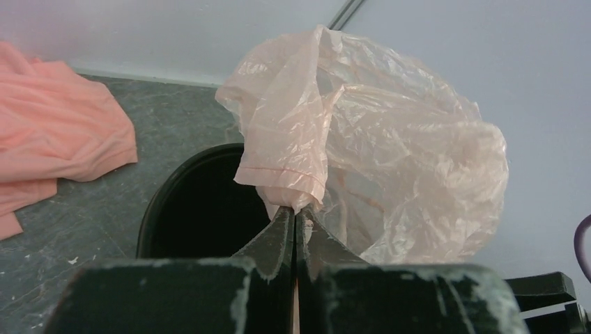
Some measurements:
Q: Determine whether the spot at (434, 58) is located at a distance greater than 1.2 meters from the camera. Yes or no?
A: no
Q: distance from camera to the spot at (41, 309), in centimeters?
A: Somewhere near 34.4 centimeters.
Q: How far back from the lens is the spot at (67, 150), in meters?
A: About 0.443 meters from the camera.
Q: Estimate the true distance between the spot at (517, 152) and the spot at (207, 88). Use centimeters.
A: Straight line: 69.7 centimeters.
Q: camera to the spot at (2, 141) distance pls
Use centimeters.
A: Maybe 39.7 centimeters.
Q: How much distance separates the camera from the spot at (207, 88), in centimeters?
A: That's 74.5 centimeters.
